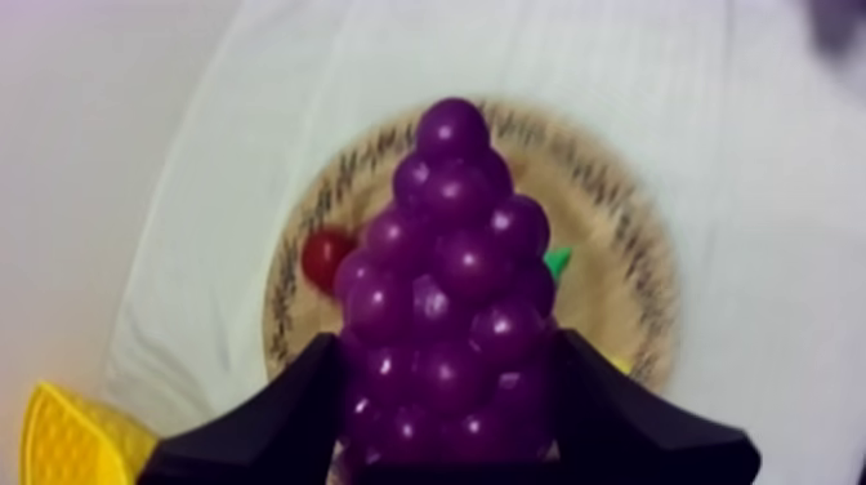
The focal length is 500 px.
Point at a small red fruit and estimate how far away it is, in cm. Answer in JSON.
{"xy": [325, 254], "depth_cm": 36.8}
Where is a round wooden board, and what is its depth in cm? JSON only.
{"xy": [630, 245], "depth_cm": 32.6}
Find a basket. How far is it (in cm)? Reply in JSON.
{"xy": [59, 437], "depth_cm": 42.4}
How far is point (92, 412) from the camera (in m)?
0.368
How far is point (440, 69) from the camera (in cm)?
42.8
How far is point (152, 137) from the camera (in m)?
0.514
